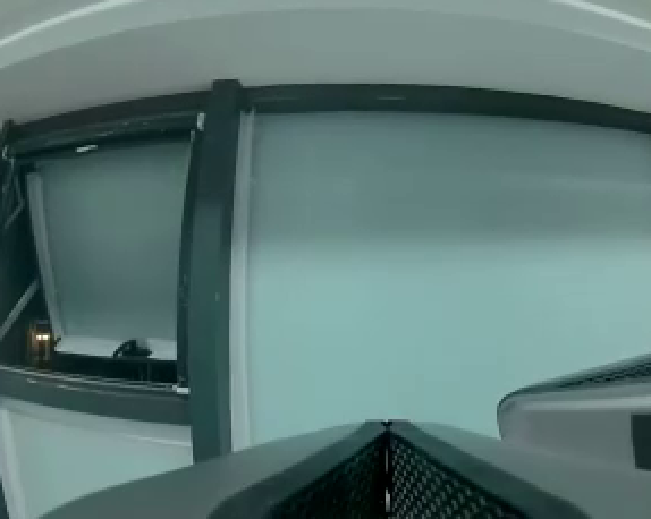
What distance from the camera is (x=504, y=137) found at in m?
0.92

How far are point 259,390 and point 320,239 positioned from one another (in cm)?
43.9

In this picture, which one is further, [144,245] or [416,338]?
[144,245]

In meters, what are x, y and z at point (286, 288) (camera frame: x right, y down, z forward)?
(-0.104, 0.079, 0.922)

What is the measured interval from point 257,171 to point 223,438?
727mm

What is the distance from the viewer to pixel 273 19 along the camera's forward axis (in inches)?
28.16

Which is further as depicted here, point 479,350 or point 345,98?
point 345,98

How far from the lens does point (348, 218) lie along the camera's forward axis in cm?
93.6

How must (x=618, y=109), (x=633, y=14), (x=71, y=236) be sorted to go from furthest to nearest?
(x=71, y=236) > (x=618, y=109) > (x=633, y=14)

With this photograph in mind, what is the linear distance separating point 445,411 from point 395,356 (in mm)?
198

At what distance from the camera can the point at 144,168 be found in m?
1.10

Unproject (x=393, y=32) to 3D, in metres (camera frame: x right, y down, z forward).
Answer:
(0.148, -0.556, 0.734)

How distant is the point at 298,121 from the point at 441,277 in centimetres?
62.8

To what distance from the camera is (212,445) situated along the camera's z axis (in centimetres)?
77.8

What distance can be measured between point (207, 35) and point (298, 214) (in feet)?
1.71

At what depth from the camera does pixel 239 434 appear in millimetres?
850

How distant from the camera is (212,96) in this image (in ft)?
3.11

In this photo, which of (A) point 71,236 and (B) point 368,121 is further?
(A) point 71,236

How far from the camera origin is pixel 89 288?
1216 millimetres

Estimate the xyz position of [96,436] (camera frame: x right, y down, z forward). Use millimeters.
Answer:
(-719, 530, 915)

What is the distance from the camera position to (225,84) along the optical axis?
950 millimetres

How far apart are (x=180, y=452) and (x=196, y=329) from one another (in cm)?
38.0

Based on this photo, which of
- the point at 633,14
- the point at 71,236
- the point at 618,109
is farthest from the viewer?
the point at 71,236
